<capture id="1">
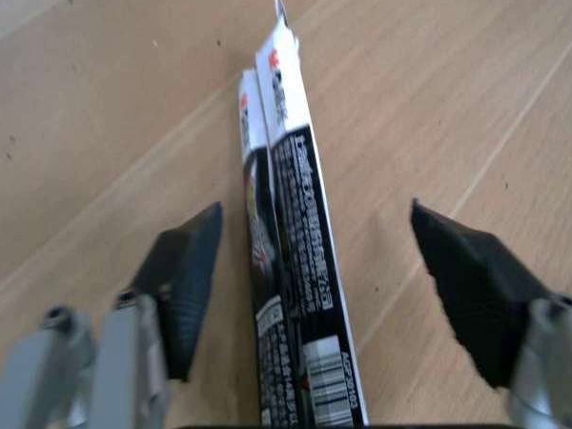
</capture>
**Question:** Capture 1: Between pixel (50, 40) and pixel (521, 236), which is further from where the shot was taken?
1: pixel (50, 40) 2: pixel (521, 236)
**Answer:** 1

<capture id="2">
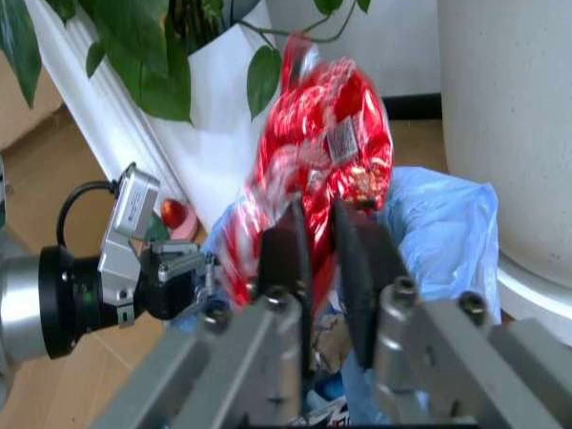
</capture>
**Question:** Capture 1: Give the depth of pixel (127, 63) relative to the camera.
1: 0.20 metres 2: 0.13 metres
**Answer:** 1

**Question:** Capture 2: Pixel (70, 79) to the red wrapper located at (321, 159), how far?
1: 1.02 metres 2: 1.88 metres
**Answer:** 1

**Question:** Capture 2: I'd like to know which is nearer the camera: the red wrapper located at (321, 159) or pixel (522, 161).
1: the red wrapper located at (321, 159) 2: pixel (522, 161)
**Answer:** 1

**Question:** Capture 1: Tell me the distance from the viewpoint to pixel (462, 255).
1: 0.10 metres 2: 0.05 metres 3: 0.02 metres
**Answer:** 1

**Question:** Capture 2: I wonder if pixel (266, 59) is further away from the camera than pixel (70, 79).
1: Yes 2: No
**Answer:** 2

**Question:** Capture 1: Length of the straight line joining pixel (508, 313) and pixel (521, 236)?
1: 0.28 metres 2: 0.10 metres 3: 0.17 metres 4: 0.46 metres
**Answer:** 2

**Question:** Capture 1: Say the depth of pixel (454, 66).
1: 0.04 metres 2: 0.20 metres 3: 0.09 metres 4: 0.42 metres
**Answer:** 2

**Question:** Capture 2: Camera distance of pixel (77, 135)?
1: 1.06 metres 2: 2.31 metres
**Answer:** 1

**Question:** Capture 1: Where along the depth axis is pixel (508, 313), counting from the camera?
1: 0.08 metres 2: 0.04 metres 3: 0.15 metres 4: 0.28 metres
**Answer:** 1

